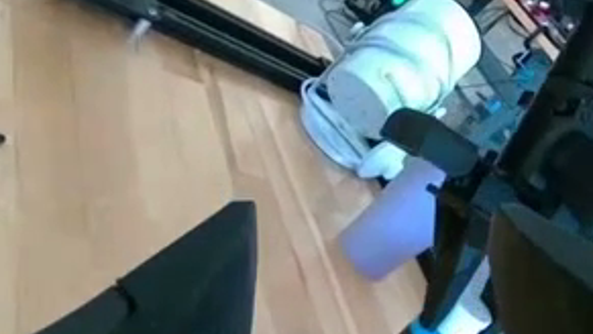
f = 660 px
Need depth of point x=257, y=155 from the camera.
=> Relative to the camera, point x=257, y=155 sits at a depth of 62.8 centimetres.
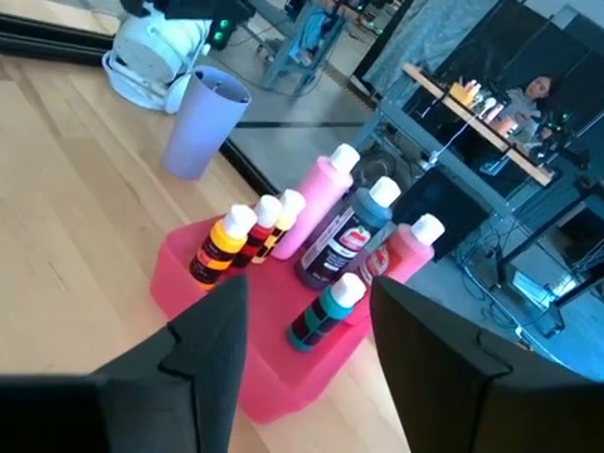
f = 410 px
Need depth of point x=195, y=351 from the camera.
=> Relative to the camera, point x=195, y=351 sits at a depth of 6.5 centimetres.
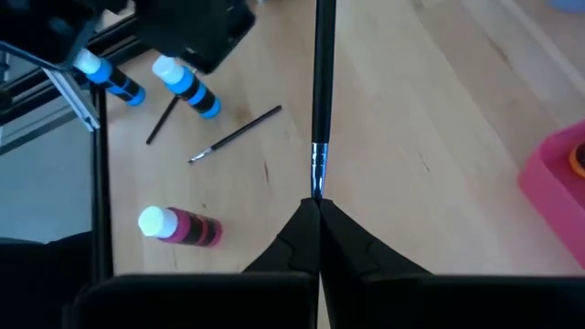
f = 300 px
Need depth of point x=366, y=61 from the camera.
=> Relative to the camera, point x=366, y=61 sits at a depth of 36.4 centimetres.
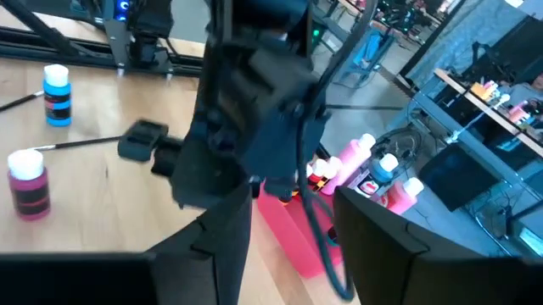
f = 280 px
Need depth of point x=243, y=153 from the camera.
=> Relative to the camera, point x=243, y=153 sits at a depth of 17.0 centimetres.
